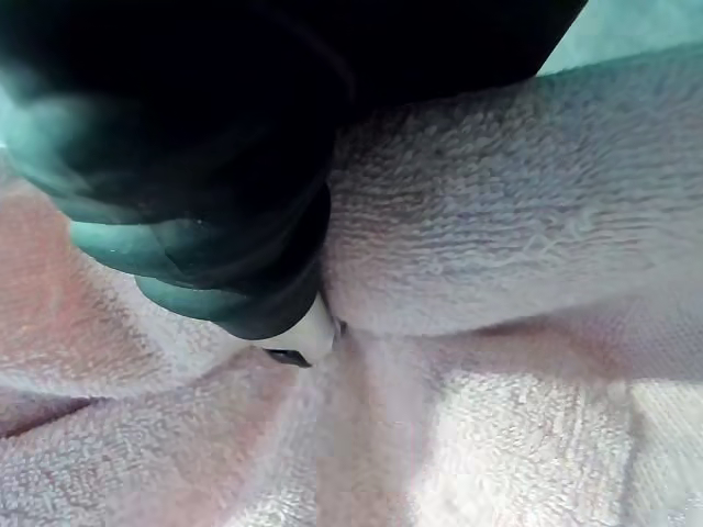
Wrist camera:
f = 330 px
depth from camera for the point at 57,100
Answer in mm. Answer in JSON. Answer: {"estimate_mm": 40}
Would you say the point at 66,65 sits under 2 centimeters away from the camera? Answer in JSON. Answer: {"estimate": false}
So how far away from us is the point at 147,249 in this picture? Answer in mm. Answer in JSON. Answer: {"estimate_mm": 61}
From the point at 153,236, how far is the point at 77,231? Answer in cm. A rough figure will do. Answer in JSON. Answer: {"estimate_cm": 2}
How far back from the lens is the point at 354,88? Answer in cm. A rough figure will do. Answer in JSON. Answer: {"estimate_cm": 7}
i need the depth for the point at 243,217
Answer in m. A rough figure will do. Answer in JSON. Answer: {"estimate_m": 0.06}
